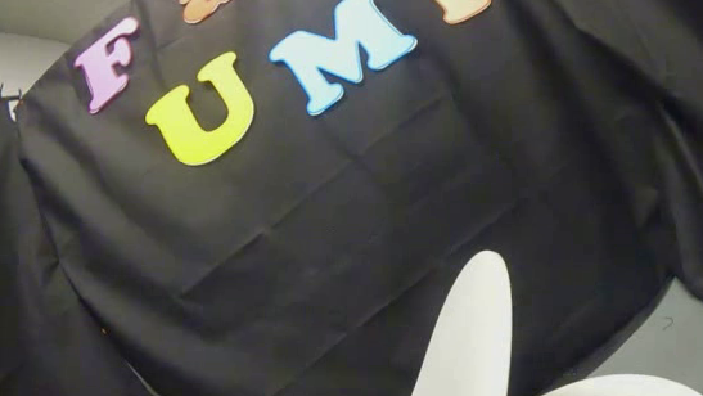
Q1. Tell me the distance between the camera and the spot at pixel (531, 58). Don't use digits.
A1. Forty-one inches

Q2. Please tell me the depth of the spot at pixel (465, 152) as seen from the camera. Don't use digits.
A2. Forty-one inches

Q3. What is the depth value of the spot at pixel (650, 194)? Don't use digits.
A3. Thirty-eight inches

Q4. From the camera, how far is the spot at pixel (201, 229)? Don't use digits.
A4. Forty-three inches

